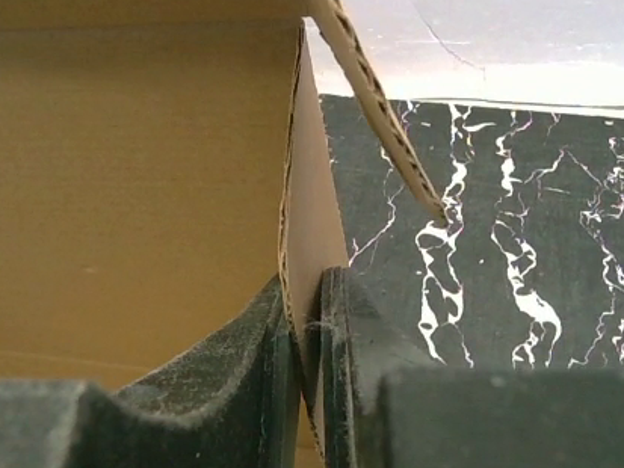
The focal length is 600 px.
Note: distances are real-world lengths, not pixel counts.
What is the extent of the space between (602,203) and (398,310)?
15.5 centimetres

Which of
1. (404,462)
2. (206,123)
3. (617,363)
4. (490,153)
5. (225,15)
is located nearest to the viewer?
(404,462)

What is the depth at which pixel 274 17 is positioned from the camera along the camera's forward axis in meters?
0.121

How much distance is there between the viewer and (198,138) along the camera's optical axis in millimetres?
149

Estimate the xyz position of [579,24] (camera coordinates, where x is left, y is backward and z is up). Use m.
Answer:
(-0.194, -0.414, 0.151)

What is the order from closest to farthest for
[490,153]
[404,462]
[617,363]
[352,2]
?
[404,462]
[617,363]
[490,153]
[352,2]

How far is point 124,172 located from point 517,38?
365 mm

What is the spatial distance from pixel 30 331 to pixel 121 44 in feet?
0.523

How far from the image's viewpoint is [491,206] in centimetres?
38.9

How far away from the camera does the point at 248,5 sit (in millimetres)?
120

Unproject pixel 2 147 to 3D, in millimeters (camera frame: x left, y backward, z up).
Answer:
(85, -167, 24)

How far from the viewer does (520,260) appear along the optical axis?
359 millimetres

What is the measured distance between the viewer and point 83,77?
0.468ft

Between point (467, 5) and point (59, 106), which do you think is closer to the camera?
point (59, 106)

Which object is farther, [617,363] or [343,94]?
[343,94]

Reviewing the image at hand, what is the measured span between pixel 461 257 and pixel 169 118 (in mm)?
259

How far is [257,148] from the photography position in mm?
147

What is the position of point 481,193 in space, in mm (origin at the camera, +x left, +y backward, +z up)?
(-115, -397, 27)

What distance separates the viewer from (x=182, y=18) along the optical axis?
4.95 inches

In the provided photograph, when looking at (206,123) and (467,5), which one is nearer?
(206,123)

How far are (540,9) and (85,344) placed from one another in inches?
14.51

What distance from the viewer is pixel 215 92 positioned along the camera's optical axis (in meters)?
0.137

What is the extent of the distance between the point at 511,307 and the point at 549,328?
0.024 meters
